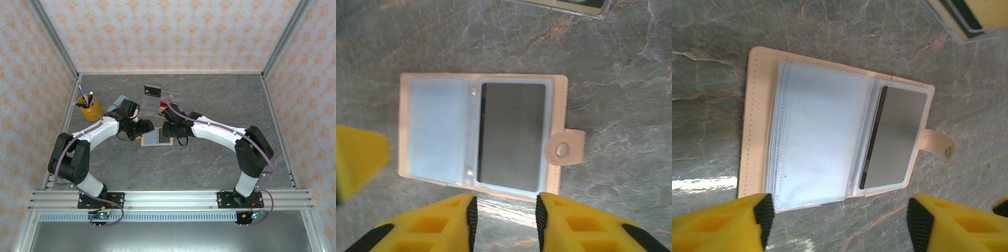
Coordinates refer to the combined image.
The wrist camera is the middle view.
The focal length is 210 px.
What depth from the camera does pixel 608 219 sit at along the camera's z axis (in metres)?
0.066

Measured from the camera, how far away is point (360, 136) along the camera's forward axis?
9.6 cm

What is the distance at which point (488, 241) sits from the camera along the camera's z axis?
0.188 metres

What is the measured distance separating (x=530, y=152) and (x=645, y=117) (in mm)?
86

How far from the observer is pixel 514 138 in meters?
0.166

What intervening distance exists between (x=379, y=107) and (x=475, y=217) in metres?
0.190

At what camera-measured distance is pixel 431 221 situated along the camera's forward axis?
70 millimetres

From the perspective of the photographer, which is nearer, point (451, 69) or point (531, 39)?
point (531, 39)

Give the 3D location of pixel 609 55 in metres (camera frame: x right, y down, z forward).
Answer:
(0.076, -0.050, 0.150)

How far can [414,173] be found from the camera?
7.95 inches

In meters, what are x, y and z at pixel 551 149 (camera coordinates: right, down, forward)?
(0.028, 0.016, 0.128)

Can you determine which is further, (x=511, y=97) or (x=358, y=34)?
(x=358, y=34)

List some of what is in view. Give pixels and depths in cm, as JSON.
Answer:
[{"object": "dark grey card", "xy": [512, 135], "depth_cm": 16.7}]

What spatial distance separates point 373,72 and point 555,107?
0.196 metres

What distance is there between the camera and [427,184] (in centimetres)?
20.5

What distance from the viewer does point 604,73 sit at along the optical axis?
0.152 meters

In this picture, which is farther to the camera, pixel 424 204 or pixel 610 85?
pixel 424 204

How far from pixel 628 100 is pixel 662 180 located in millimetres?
61
